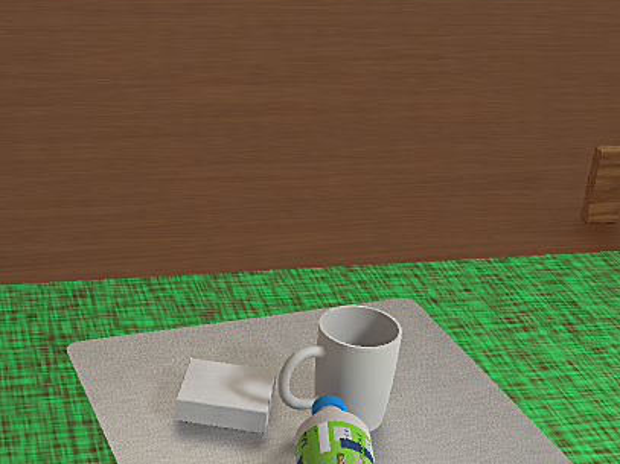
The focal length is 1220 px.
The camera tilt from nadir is 64 degrees.
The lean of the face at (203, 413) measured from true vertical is 0 degrees.
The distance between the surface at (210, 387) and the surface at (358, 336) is 0.144 m.
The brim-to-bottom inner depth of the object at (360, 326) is 0.091 m.
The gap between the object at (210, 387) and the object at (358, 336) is 0.014 m.
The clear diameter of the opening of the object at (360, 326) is 0.068 m.
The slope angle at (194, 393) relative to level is 1 degree.
